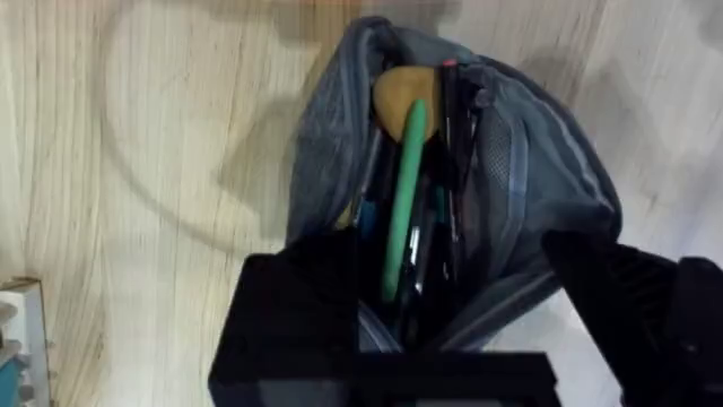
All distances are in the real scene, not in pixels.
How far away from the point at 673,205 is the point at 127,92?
0.350 metres

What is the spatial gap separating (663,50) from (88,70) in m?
0.331

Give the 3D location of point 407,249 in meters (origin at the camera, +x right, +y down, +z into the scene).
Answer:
(0.028, 0.024, 0.233)

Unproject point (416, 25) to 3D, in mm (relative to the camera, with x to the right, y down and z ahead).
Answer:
(32, -102, 231)

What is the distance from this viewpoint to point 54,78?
227mm

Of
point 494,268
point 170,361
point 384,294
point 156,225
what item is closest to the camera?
point 494,268

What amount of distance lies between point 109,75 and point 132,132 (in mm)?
33

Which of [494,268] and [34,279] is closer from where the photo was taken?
[494,268]

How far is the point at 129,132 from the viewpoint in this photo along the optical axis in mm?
239

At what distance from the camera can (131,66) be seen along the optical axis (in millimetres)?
228

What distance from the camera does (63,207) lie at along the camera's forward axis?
24.9 cm

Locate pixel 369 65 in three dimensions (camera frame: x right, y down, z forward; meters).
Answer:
(0.006, -0.072, 0.207)

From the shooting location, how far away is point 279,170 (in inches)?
9.88

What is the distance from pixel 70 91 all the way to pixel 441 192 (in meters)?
0.213

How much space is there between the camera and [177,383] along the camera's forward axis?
29.3cm

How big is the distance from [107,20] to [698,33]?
0.335 m

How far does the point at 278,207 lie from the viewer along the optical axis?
258 millimetres

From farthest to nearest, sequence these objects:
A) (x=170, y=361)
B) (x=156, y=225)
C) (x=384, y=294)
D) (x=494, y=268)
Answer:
(x=170, y=361), (x=156, y=225), (x=384, y=294), (x=494, y=268)

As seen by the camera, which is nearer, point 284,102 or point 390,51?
point 390,51

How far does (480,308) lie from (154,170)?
0.201 m

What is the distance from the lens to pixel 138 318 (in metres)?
0.275

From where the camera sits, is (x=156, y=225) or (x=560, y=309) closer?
(x=156, y=225)

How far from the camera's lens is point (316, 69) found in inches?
9.23
